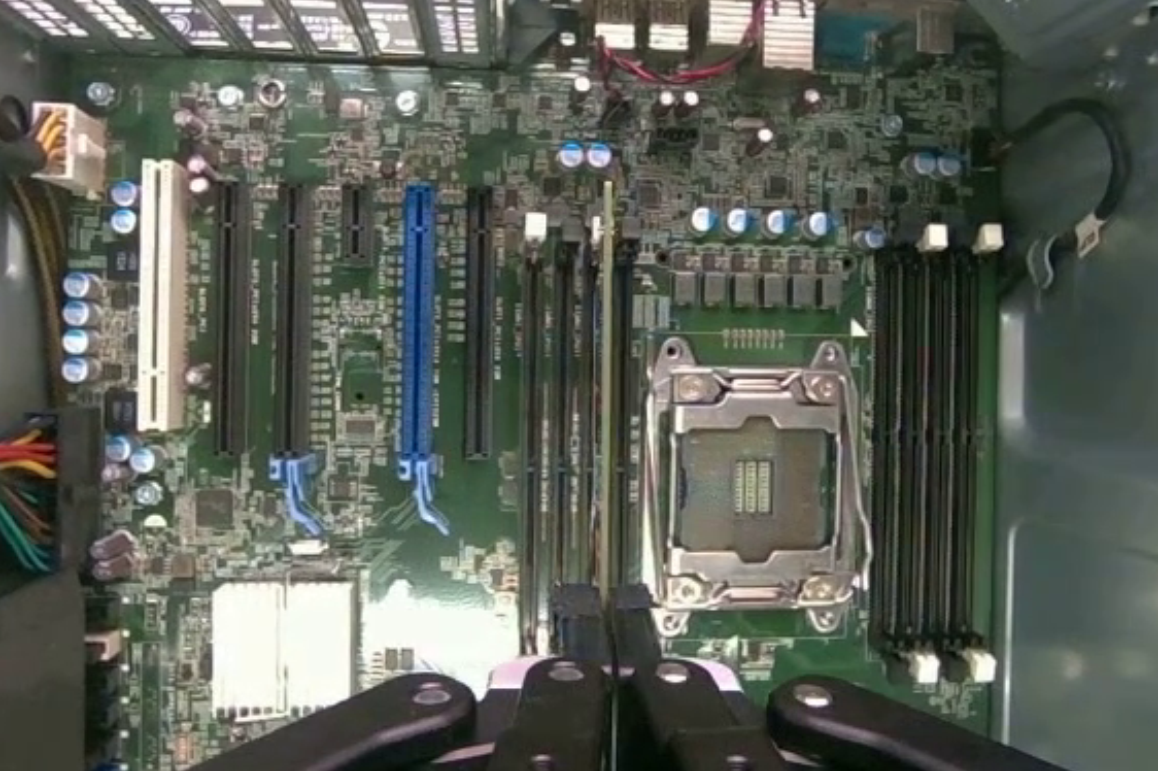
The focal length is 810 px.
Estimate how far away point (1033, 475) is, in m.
0.277
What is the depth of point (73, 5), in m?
0.231
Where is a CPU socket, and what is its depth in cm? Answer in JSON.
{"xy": [751, 454], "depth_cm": 28.3}
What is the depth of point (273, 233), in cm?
27.1
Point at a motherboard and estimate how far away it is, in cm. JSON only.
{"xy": [444, 345], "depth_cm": 27.6}
